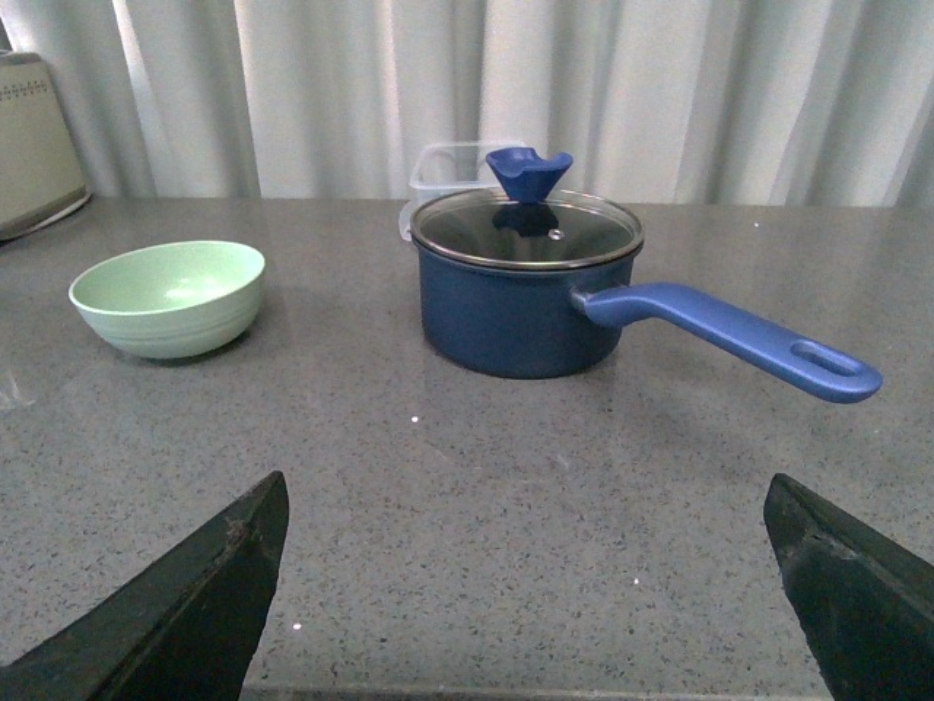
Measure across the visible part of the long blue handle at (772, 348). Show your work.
True size: about 15.9 cm
Opposite edges: (598, 291), (880, 384)
Apparent size = sqrt((880 - 598)^2 + (384 - 291)^2) = 297 px
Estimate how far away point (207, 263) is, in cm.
49.5
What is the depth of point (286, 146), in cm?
77.6
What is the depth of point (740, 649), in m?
0.241
